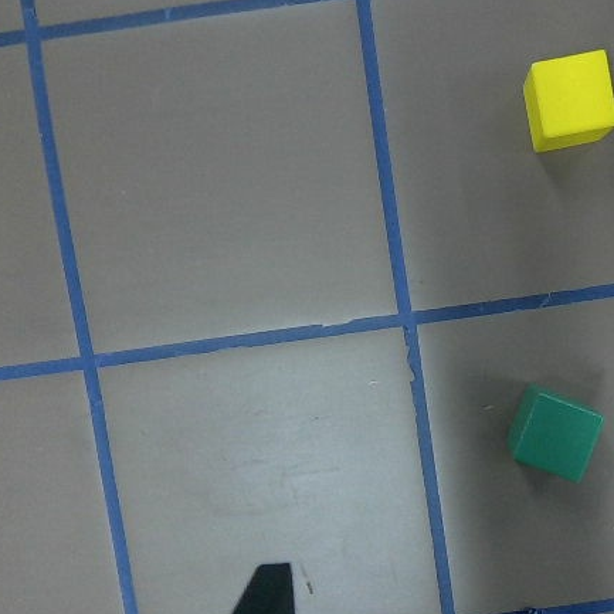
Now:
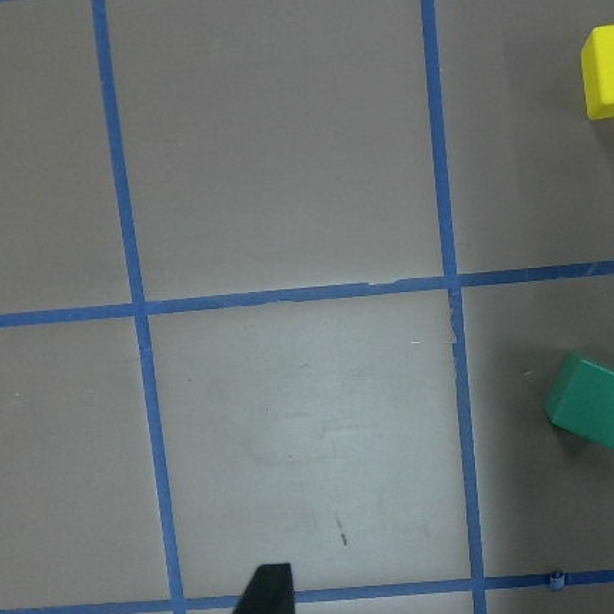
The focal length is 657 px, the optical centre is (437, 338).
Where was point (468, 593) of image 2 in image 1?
out of view
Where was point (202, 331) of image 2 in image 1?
[153, 381]
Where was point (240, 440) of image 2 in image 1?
[198, 491]
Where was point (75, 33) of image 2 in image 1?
[12, 86]
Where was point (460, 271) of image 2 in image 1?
[414, 308]
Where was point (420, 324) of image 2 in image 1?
[377, 363]
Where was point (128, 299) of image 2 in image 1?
[76, 353]
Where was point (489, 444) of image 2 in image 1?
[454, 482]
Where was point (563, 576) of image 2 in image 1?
[536, 612]
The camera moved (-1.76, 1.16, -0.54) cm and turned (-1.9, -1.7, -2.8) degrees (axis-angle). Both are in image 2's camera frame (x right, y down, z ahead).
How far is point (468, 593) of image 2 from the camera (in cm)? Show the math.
Match in image 1: out of view, so can't triangulate
Depth ≈ 51.9 cm
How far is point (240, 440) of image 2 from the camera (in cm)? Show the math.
Match in image 1: (198, 491)
Lens distortion: small
Without the rotation = (198, 491) rotated by (1.9, 1.7, 2.8) degrees = (215, 456)
Shift in x = 215 − 240 = -25 px
Pixels from centre = 215 − 437 = -222 px
Depth = (focal length × move right − pixels from centre × move ahead) / shift = (657 × (-1.76) − (-222) × (-0.54)) / (-25) = (-1156.32 − 119.88) / (-25) = -1276.2 / (-25) = 51.0 cm
